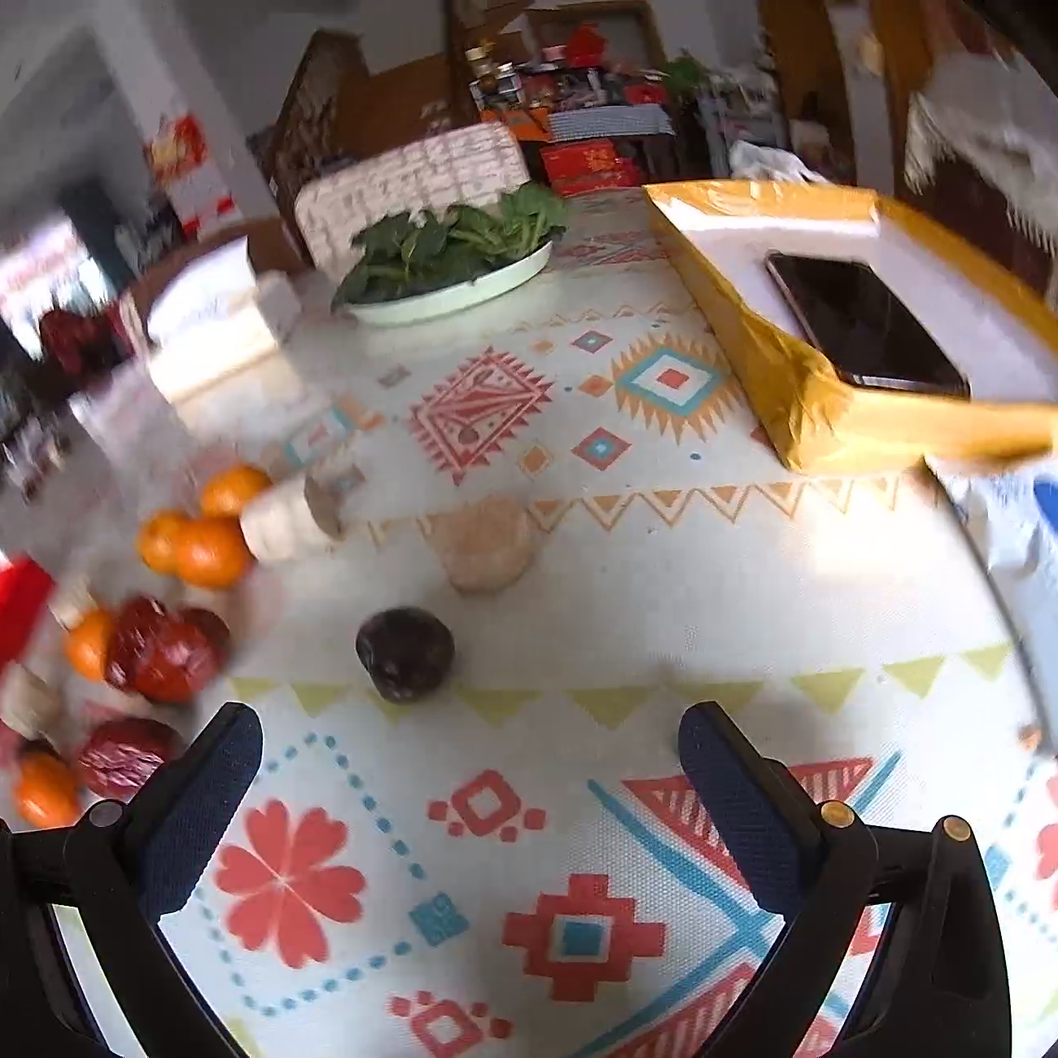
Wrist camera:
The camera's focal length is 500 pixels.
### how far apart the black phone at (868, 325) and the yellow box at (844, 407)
~0.123 metres

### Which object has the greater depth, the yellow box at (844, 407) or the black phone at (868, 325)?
The black phone

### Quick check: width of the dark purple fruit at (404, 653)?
~0.025 metres

